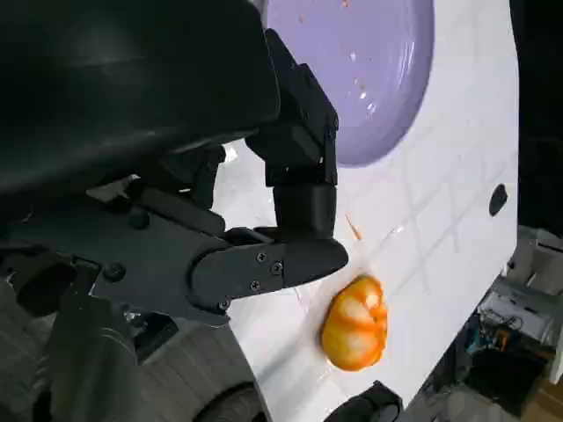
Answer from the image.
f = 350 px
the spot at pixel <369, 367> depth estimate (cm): 47.9
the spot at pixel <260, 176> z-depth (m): 0.282
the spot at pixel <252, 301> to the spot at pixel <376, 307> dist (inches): 5.7
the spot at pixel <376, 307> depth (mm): 378
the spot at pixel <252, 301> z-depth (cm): 31.7
